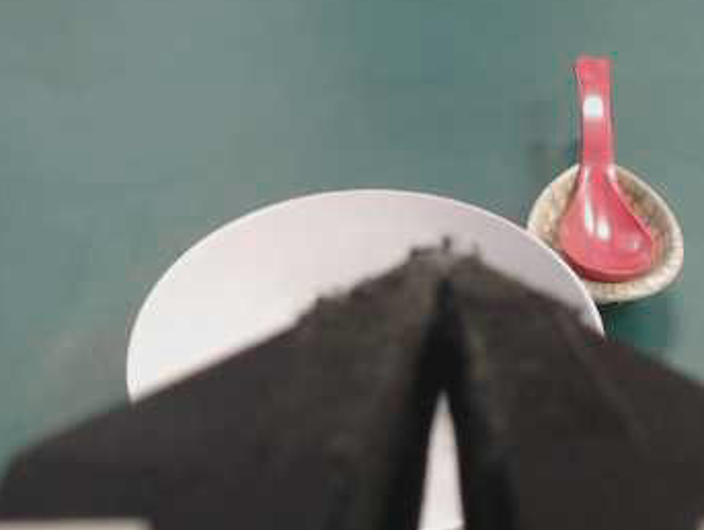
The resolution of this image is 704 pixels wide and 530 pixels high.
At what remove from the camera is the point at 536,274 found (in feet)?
1.499

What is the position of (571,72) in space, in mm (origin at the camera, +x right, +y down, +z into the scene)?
(106, -92, 622)

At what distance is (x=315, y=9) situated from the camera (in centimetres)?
66.7

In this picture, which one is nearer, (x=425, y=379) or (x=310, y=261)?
(x=425, y=379)

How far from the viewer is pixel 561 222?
0.514m

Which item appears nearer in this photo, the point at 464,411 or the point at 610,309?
the point at 464,411

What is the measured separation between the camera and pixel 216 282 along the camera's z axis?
0.477 metres

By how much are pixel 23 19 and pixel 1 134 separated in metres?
0.094

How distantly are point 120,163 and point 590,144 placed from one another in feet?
0.667

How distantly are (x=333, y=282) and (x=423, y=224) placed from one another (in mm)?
40

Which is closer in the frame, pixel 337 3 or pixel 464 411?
pixel 464 411

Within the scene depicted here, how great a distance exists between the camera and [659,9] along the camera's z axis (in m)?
0.664

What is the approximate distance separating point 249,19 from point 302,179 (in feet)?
0.429

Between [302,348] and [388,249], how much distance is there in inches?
16.14

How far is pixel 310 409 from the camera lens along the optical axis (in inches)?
2.98

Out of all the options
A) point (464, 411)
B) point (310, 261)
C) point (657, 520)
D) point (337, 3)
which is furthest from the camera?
point (337, 3)

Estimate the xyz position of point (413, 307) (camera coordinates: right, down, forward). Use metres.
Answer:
(0.005, 0.003, 0.098)

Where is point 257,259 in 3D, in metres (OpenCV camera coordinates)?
(-0.035, -0.002, 0.486)

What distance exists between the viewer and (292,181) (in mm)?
565

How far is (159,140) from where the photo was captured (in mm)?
586

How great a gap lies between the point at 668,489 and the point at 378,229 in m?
0.431

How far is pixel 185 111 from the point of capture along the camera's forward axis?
23.66 inches

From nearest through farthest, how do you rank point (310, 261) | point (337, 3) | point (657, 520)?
point (657, 520) < point (310, 261) < point (337, 3)
